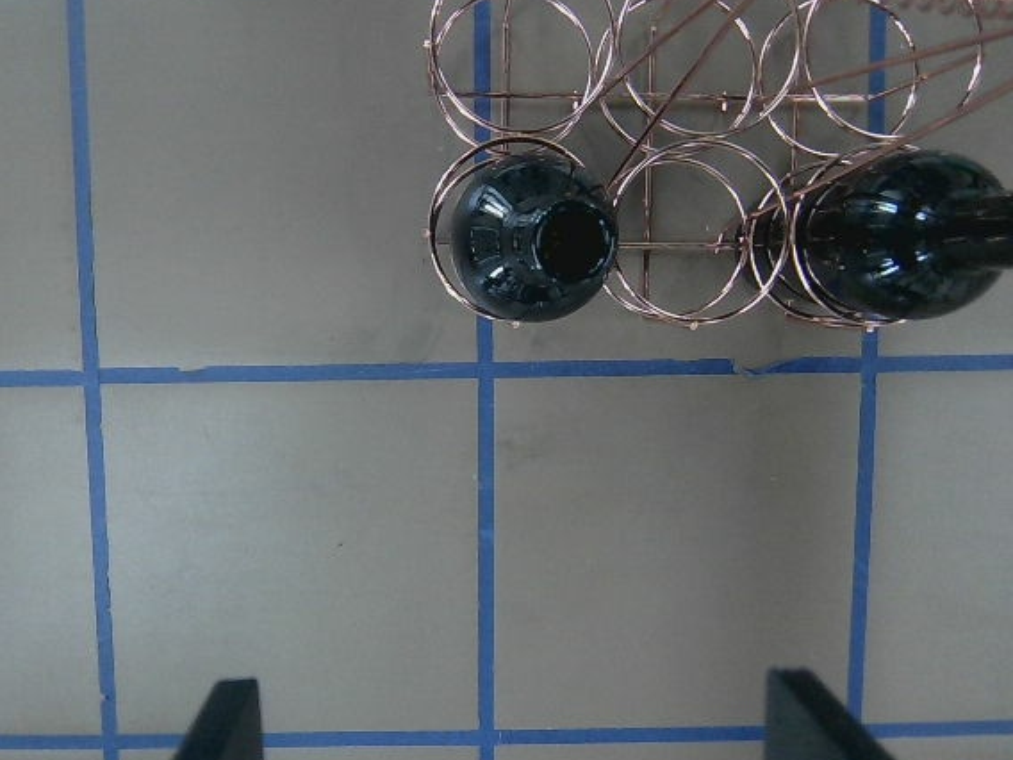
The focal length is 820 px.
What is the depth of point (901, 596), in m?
0.52
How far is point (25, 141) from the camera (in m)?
0.49
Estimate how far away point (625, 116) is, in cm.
49.1
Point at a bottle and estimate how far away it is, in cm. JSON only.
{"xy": [532, 222], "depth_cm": 25.4}
